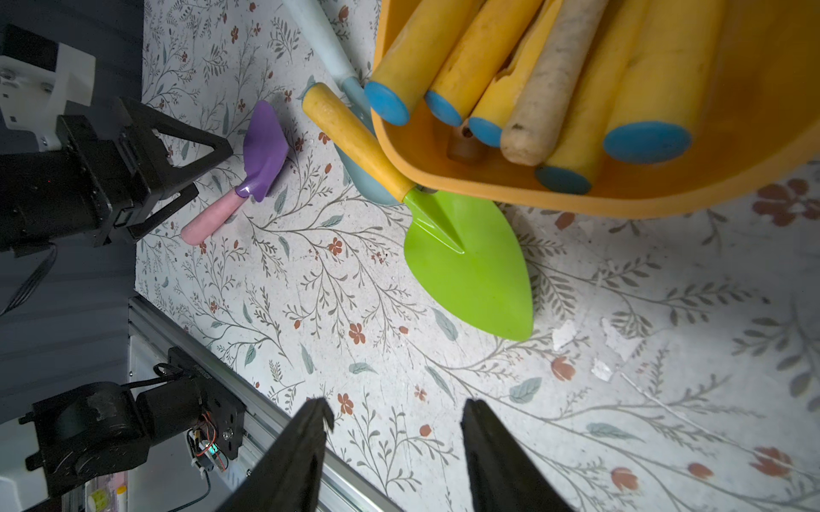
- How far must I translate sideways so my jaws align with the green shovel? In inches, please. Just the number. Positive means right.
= 1.7
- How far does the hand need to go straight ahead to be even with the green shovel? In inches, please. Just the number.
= 4.5
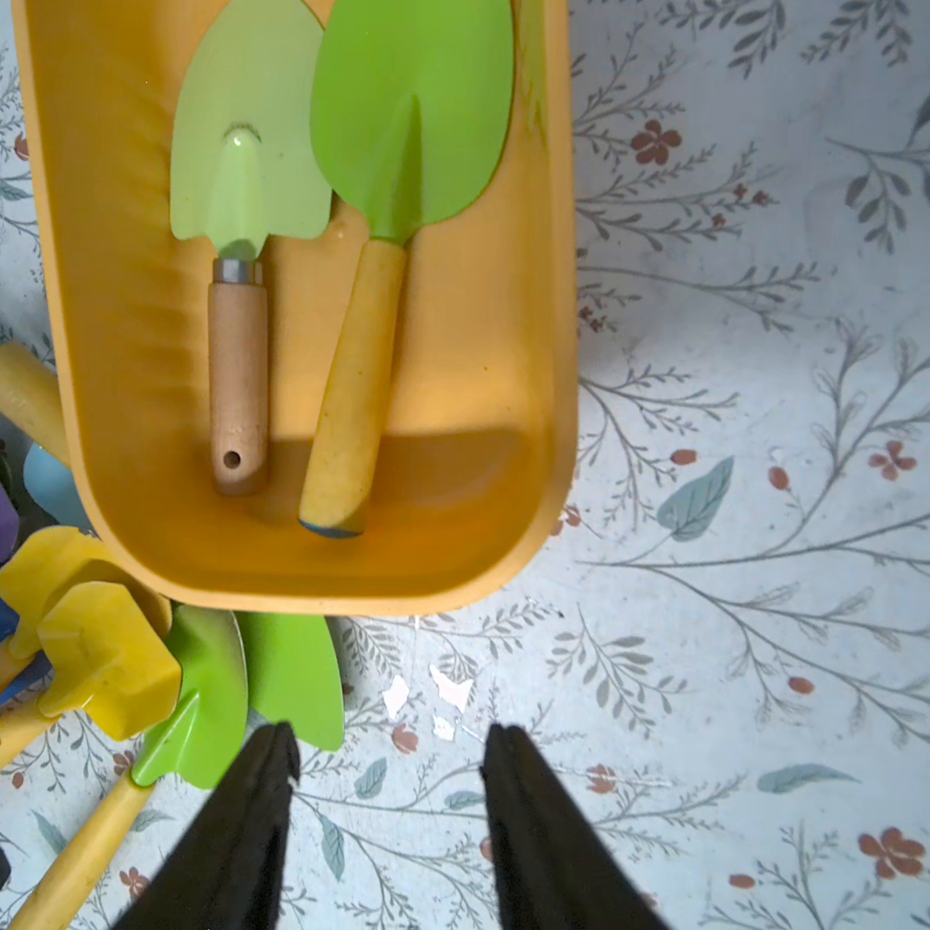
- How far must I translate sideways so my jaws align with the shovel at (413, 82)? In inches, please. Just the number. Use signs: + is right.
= 0.2
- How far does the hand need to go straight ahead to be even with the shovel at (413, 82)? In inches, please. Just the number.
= 6.4
